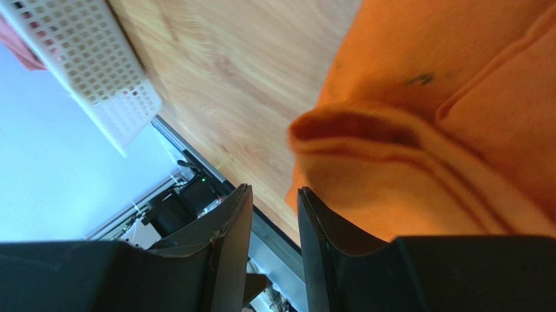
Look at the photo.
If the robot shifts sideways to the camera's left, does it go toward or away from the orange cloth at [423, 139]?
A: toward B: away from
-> B
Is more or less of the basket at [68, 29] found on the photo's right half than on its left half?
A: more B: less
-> B
